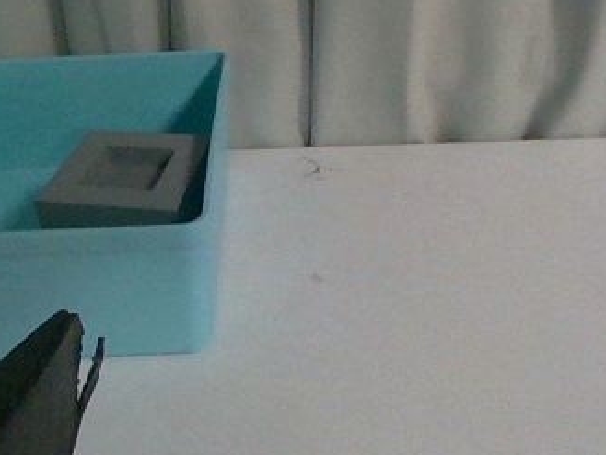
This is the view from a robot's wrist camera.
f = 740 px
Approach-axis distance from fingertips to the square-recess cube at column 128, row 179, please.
Approx. 323 mm.
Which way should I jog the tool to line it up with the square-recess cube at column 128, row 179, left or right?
Left.
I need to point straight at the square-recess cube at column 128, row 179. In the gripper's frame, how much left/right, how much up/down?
113 mm to the left, 181 mm down.
